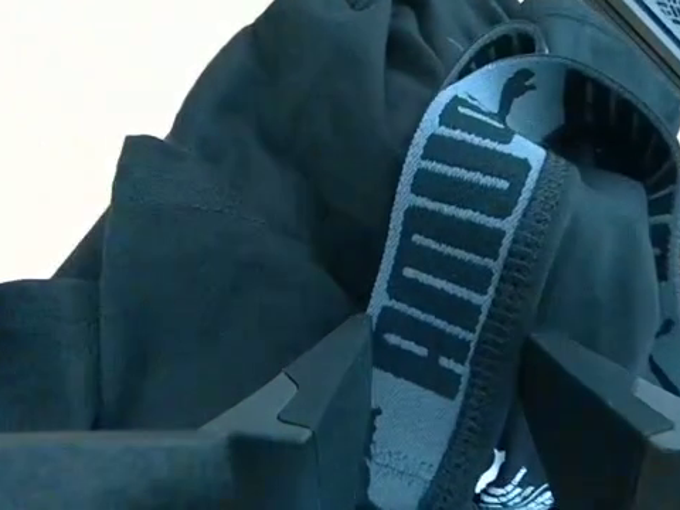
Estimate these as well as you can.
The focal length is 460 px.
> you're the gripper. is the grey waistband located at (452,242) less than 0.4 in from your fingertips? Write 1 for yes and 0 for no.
0
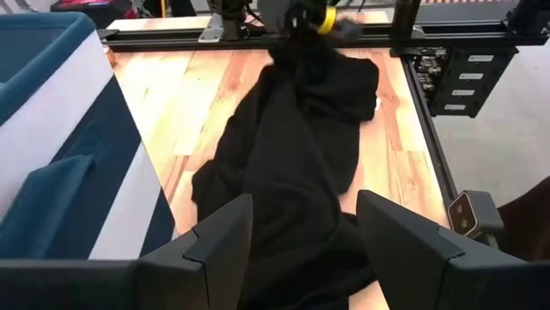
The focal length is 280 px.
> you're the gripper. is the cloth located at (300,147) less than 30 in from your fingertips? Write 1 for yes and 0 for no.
1
